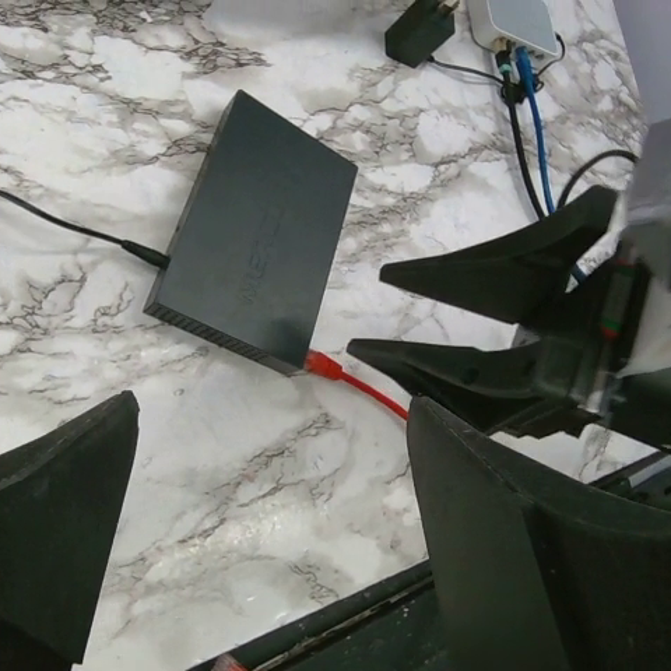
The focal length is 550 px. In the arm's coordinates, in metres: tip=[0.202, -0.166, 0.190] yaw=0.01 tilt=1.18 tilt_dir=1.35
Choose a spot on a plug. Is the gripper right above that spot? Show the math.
Plug: at (424, 27)
Where the gripper would land: (122, 445)
Gap right in the image: about 0.203 m
Gap up in the image: about 0.338 m
Image right, in the arm's axes = (cos(yaw), sin(yaw)) = (cos(0.01), sin(0.01)) = (1.000, 0.010)
Image up, in the arm's axes = (-sin(yaw), cos(yaw)) = (-0.010, 1.000)
Move = gap right * image right + gap up * image up = 0.203 * (1.000, 0.010) + 0.338 * (-0.010, 1.000) = (0.200, 0.340) m
Goal = tip + move = (0.202, -0.166) + (0.200, 0.340) = (0.402, 0.174) m
Length of the move = sqrt(0.200^2 + 0.340^2) = 0.394 m
Lined up (within 0.02 m)? 0.394 >= 0.02, so no
